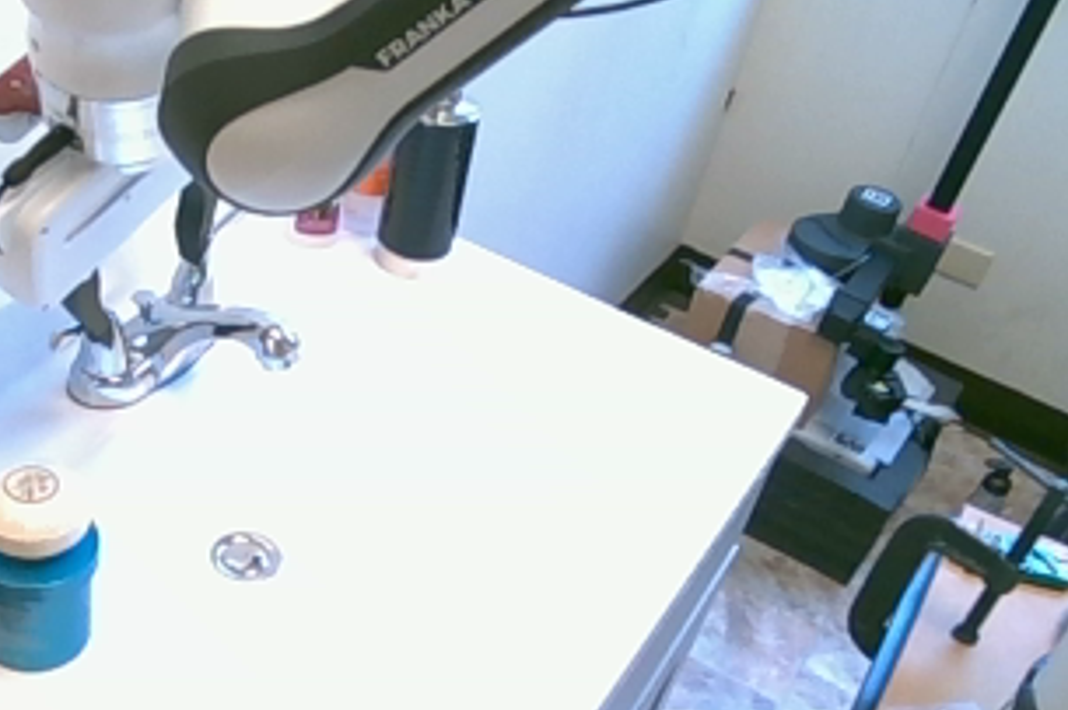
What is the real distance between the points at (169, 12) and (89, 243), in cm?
15.6
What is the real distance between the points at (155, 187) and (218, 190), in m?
0.190
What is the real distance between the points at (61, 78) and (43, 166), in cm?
5.0
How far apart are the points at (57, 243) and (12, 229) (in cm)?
3.0
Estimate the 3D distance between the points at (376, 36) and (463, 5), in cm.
3.6
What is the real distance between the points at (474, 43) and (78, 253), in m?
0.289
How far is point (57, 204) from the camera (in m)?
0.718
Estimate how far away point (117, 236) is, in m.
0.785
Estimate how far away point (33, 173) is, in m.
0.706
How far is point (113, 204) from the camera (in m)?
0.762
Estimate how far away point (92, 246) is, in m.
0.770
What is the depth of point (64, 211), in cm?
72.6
